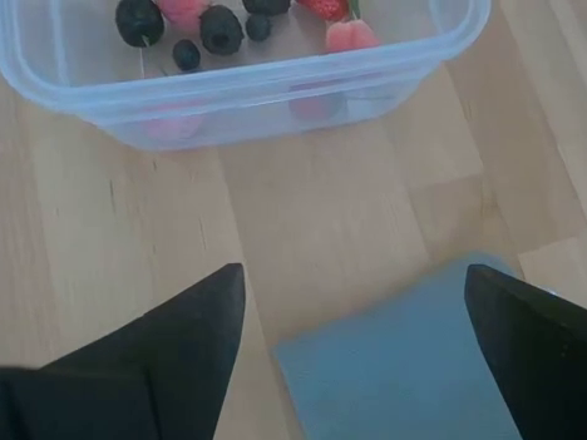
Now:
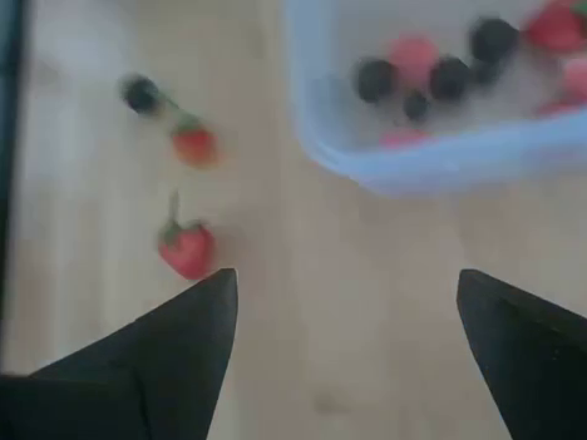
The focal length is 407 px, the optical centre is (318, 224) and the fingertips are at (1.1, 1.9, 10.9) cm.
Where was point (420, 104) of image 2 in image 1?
[191, 55]
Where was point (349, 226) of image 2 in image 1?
[107, 184]
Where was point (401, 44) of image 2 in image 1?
out of view
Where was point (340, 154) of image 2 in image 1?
[59, 89]
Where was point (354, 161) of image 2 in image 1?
[79, 97]
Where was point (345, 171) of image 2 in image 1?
[69, 109]
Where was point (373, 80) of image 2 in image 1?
[136, 21]
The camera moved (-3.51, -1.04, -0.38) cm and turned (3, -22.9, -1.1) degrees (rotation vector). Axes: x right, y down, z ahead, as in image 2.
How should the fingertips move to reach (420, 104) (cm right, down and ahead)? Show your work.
In image 1: (191, 55)
Lens distortion: small
Without the rotation = (191, 55) rotated by (-3, 22.9, 1.1) degrees = (361, 85)
Shift in x = 361 - 420 = -59 px
Pixels from centre = 361 - 318 = 43 px
Depth = (focal length × move right - pixels from centre × move ahead) / shift = (407 × (-3.51) - 43 × (-0.38)) / (-59) = (-1428.57 - (-16.34)) / (-59) = -1412.23 / (-59) = 23.9 cm
Right of the camera = (x - centre x) × depth / focal length = (420 - 318) × 23.9 / 407 = 6.0 cm
Down from the camera = (y - centre y) × depth / focal length = (104 - 224) × 23.9 / 407 = -7.0 cm
From the fingertips = (right, down, depth) - fingertips = (6.0, -7.0, 23.9) - (1.1, 1.9, 10.9) = (4.9, -8.9, 13.0) cm
Would closing now pinch that exact spot? no
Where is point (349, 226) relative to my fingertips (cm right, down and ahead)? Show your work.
In image 1: (107, 184)
Lens distortion: small
Without the rotation = (107, 184) rotated by (-3, 22.9, 1.1) degrees = (287, 207)
Shift in x = 287 - 349 = -62 px
Pixels from centre = 287 - 318 = -31 px
Depth = (focal length × move right - pixels from centre × move ahead) / shift = (407 × (-3.51) - (-31) × (-0.38)) / (-62) = (-1428.57 - 11.78) / (-62) = -1440.35 / (-62) = 23.2 cm
Right of the camera = (x - centre x) × depth / focal length = (349 - 318) × 23.2 / 407 = 1.8 cm
Down from the camera = (y - centre y) × depth / focal length = (226 - 224) × 23.2 / 407 = 0.1 cm
From the fingertips = (right, down, depth) - fingertips = (1.8, 0.1, 23.2) - (1.1, 1.9, 10.9) = (0.7, -1.8, 12.3) cm
Would closing now pinch that exact spot? no
